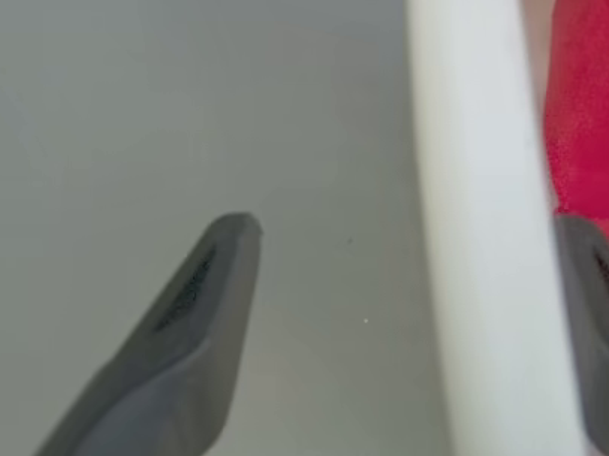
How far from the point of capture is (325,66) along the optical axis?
0.22 metres

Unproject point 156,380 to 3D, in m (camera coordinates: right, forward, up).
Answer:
(-0.016, 0.083, -0.017)

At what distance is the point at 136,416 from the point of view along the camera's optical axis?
0.260ft

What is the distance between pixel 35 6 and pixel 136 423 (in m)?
0.18

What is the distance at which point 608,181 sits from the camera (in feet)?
0.52

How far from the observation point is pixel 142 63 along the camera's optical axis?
0.23m

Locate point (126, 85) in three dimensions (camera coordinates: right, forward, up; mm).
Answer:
(-54, 225, 43)

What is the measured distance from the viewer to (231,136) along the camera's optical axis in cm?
22.1

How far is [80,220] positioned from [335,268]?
7.8 centimetres

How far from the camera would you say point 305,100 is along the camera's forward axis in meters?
0.22

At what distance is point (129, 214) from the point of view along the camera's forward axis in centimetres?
22.3

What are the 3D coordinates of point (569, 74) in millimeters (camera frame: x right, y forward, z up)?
(60, 160, 35)

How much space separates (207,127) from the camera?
222 millimetres

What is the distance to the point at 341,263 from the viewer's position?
21.4 centimetres
